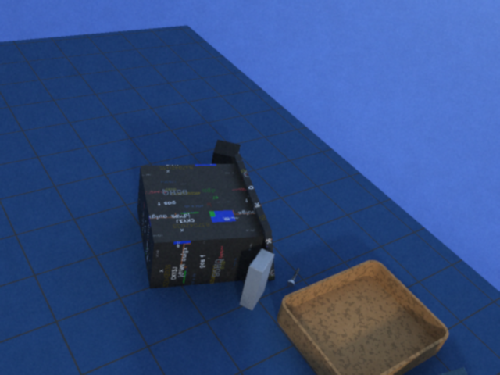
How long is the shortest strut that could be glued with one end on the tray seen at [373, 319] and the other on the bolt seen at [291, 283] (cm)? 1.8
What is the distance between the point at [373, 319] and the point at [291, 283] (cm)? 8.6
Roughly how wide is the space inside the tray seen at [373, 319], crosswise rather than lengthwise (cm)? 10.1
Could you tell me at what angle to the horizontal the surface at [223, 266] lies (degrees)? 90
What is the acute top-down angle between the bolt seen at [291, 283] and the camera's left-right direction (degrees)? 66
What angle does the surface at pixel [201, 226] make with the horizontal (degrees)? 0
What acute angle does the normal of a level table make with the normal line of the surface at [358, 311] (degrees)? 0
